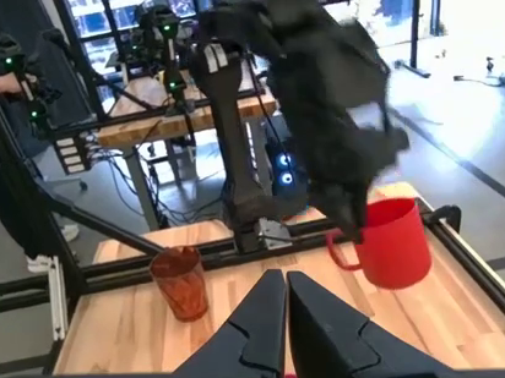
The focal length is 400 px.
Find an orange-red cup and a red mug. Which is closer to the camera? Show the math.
Orange-red cup: at (177, 268), depth ≈ 71.5 cm
Red mug: at (392, 251), depth ≈ 46.4 cm
Comparison: 46.4 < 71.5
Closer to the camera: red mug
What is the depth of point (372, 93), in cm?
33.8
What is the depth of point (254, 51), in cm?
39.6
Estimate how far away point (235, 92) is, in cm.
64.0
